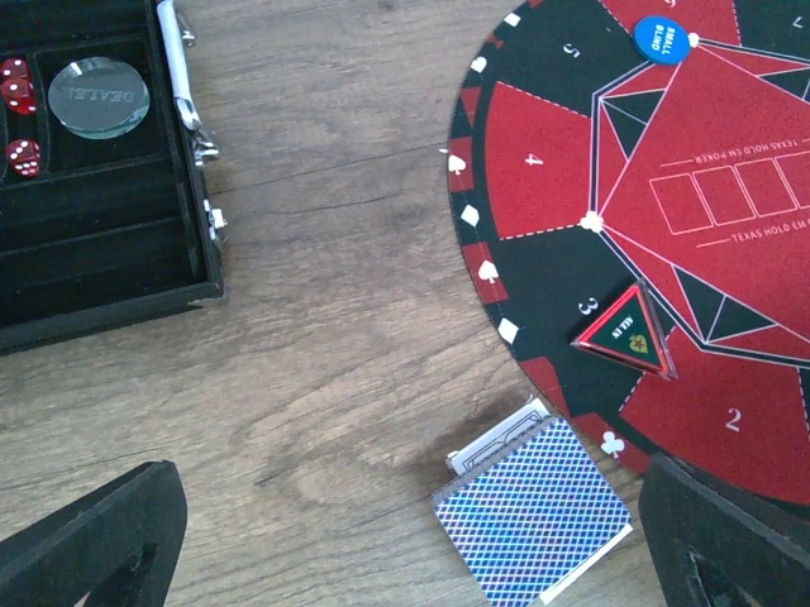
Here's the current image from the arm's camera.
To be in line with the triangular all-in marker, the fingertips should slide fourteen centimetres right.
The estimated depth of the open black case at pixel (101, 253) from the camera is thirty centimetres.
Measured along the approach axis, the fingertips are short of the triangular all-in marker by twenty-two centimetres.
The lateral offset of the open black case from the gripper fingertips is nineteen centimetres left.
